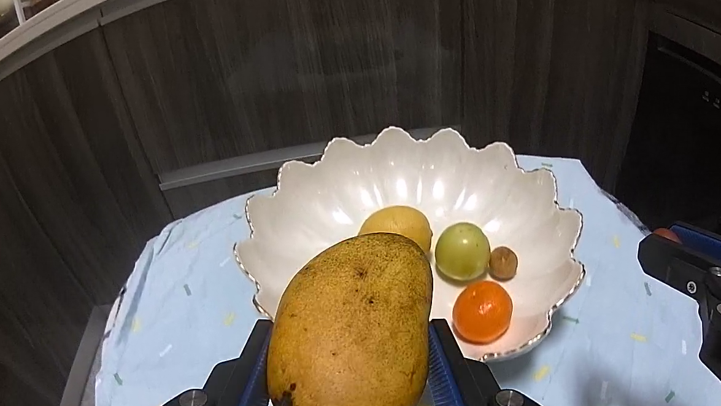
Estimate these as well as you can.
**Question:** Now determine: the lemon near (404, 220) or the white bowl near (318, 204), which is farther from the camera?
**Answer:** white bowl

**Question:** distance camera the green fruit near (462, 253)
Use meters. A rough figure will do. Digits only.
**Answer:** 0.30

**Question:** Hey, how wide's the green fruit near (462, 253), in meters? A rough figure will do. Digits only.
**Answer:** 0.05

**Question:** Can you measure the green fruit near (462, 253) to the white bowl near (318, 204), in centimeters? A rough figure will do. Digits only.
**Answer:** 16

